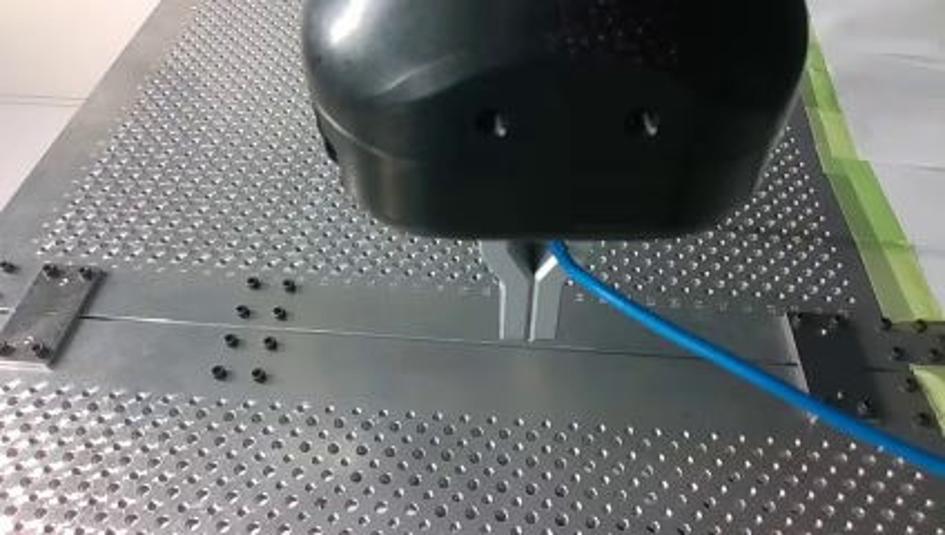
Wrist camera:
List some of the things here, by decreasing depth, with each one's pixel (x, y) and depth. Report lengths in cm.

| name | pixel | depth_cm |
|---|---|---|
| green tape | [890, 259] | 61.2 |
| metal bracket | [36, 333] | 53.2 |

